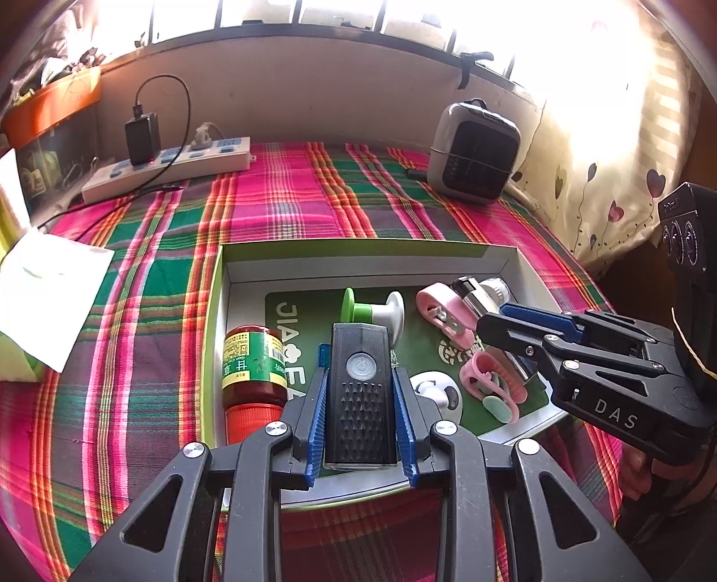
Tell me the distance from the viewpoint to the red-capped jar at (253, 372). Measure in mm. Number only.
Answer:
111
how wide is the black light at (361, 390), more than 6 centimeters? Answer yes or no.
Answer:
No.
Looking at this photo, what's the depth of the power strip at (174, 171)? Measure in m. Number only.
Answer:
0.257
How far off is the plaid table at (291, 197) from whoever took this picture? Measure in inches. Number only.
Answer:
10.6
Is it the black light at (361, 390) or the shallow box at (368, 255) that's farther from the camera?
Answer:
shallow box
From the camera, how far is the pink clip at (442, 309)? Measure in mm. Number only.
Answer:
179
